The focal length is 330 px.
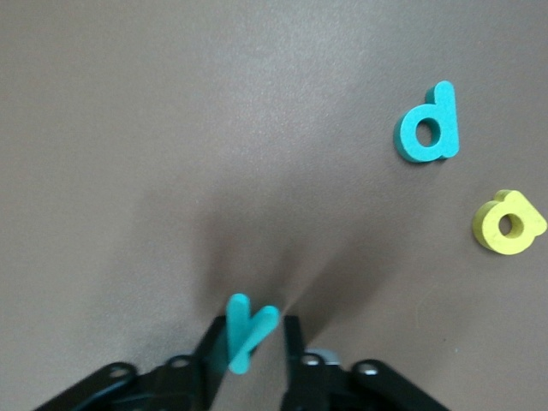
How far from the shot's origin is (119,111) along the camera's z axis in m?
0.143

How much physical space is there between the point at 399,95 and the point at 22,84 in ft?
0.534

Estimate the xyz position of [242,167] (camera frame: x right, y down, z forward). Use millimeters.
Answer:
(-15, -18, 146)

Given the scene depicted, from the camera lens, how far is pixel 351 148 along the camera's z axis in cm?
14.5

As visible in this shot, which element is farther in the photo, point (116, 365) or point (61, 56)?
point (61, 56)

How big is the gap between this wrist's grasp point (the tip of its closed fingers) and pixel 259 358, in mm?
12

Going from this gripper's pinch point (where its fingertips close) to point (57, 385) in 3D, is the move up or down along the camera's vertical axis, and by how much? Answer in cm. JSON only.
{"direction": "down", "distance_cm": 2.2}

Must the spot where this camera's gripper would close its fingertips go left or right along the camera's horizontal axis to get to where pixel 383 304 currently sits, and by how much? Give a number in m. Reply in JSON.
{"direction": "right", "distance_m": 0.059}

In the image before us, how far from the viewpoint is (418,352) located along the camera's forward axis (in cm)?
15.5

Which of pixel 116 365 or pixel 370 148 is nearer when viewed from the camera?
pixel 116 365

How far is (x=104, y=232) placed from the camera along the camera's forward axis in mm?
149

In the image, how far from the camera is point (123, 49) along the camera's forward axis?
5.54 inches

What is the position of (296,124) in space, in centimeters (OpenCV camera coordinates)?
(0.9, -3.7, 14.4)

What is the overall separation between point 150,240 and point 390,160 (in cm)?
11.3

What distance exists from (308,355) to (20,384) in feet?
0.461

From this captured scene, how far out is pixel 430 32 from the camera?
0.140 meters

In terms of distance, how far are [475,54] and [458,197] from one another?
0.202 ft

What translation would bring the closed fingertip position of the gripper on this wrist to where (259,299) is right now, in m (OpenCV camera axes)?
(0.003, -0.021, -0.012)

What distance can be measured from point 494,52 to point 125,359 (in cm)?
21.5

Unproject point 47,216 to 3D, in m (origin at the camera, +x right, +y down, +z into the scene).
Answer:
(-0.103, 0.003, 0.148)

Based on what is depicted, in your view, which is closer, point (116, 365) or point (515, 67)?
point (116, 365)

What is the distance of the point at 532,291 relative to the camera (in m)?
0.152

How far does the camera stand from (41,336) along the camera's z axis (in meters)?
0.154

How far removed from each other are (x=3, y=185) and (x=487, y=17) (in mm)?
223

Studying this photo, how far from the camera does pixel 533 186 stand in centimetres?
14.7
